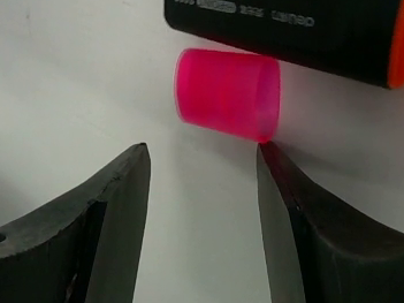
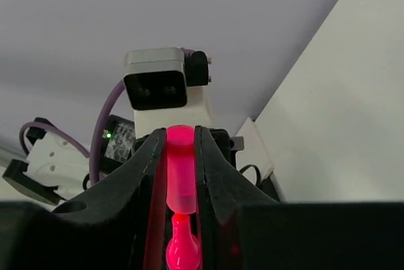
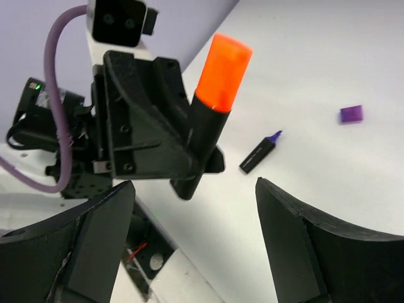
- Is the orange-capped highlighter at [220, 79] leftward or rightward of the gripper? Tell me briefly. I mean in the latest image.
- The orange-capped highlighter at [220, 79]? right.
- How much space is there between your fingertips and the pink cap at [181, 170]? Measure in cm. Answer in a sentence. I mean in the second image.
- The gap is 1.5 cm.
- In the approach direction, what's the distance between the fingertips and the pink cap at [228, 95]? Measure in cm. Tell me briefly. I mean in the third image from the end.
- Approximately 0.6 cm.
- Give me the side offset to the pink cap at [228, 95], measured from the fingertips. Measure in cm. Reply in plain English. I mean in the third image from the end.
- Roughly 0.8 cm to the right for the pink cap at [228, 95].
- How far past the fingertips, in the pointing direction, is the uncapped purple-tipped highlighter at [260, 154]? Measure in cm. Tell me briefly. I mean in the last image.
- 20.3 cm.
